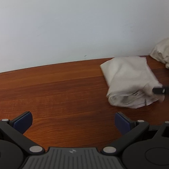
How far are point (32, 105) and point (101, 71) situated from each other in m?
0.29

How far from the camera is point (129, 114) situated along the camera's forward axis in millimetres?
369

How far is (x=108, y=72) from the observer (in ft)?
1.44

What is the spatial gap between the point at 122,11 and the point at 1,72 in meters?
0.58

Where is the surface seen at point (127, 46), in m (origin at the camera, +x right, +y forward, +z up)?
(0.198, 0.522, 0.171)

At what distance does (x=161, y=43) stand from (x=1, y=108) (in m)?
0.76

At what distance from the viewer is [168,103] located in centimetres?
39.2

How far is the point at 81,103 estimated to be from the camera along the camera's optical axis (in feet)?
1.29

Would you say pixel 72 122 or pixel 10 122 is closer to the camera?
pixel 10 122

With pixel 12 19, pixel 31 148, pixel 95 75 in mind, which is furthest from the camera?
pixel 95 75

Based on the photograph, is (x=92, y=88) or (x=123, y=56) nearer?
(x=92, y=88)

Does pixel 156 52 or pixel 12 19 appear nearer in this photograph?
pixel 12 19

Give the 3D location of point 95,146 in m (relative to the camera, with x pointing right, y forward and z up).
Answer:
(0.033, 0.303, -0.166)

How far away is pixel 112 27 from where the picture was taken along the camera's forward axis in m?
0.44

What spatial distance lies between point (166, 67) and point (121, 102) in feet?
1.14

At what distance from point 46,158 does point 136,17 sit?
1.740 ft

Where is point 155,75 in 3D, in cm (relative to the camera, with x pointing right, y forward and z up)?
(31.6, 48.5, 3.7)

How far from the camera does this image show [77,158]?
54mm

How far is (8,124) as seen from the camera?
0.09 m

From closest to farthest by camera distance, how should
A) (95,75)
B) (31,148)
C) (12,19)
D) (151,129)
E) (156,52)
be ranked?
(31,148), (151,129), (12,19), (95,75), (156,52)

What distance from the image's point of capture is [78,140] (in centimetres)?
31.3

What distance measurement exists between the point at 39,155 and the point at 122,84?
1.138ft

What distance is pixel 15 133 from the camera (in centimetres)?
7.0
